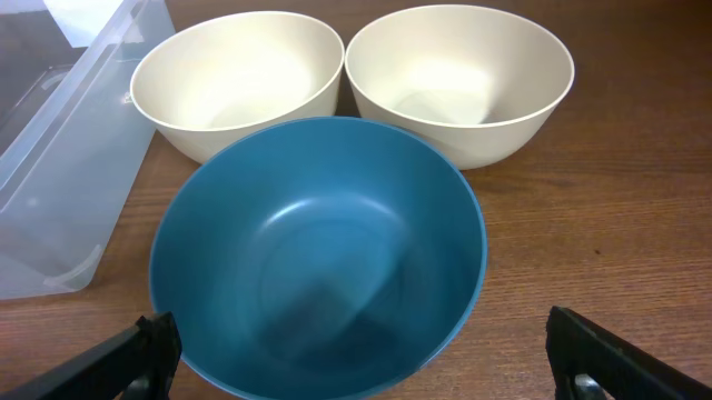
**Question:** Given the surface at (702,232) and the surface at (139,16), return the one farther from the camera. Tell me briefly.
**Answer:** The surface at (139,16) is the farther one.

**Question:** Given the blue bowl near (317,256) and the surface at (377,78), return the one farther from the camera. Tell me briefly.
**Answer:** The surface at (377,78) is the farther one.

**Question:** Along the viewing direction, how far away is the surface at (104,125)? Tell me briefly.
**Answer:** I'd say 257 mm.

